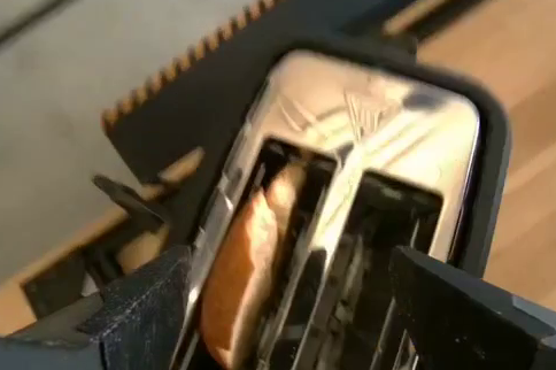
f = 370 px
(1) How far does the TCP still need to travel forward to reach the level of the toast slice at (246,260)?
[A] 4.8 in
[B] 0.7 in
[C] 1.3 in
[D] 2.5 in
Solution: C
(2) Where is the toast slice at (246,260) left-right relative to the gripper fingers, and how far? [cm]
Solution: 1.4 cm left
